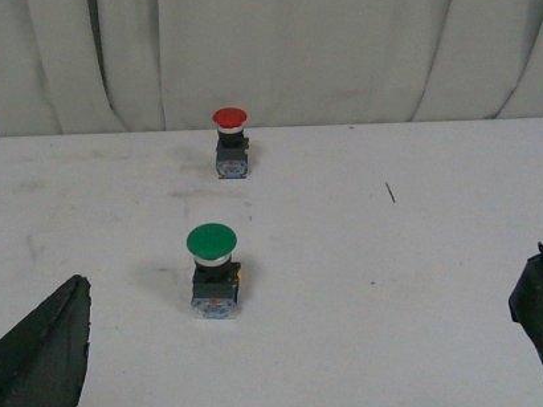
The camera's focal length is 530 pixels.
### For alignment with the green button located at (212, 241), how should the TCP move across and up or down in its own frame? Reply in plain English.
It's 3.1 cm left and 18.5 cm down.

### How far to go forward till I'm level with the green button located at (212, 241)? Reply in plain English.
About 23.9 cm along the axis.

